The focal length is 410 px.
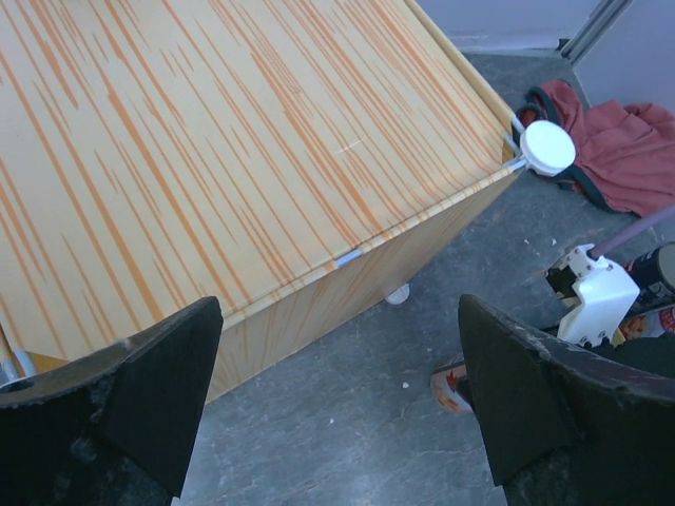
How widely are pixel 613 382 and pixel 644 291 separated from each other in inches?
22.27

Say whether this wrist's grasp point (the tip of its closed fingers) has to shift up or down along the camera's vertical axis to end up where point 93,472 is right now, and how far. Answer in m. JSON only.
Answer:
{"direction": "down", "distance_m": 0.020}

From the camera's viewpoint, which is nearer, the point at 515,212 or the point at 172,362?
the point at 172,362

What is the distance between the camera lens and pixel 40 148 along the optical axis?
0.647 feet

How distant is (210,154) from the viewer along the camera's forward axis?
0.220 metres

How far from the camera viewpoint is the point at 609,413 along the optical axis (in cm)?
6.5

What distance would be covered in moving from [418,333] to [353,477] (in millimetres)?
182

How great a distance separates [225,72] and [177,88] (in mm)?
30

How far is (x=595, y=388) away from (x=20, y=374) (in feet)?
0.638

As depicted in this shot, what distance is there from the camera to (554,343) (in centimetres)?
9.9

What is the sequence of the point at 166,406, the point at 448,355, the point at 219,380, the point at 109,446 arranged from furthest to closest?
the point at 448,355
the point at 219,380
the point at 166,406
the point at 109,446

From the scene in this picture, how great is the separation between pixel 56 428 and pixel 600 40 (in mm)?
985

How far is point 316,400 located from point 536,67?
71.7cm

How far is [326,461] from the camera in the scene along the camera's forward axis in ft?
1.464

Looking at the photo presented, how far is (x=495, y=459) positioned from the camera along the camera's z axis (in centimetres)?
11.4

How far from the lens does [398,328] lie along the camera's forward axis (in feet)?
1.707

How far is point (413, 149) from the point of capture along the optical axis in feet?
0.839

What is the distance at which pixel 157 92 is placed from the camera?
0.228 metres

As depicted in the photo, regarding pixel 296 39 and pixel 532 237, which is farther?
pixel 532 237

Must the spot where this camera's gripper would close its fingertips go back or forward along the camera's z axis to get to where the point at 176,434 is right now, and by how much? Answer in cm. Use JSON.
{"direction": "back", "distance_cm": 4.0}

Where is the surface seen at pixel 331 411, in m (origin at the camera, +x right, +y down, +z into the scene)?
(-0.014, 0.181, 0.467)

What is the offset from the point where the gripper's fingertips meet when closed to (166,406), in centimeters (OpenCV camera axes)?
(-4.2, 1.9, -4.7)

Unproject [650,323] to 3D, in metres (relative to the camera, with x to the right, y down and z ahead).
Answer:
(0.393, 0.091, 0.522)

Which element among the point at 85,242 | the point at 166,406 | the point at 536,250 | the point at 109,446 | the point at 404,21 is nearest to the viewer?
the point at 109,446

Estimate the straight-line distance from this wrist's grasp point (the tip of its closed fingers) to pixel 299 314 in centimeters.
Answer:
13.2

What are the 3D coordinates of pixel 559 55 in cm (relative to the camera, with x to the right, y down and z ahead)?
(42.9, -39.3, 81.1)

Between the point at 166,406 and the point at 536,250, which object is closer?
the point at 166,406
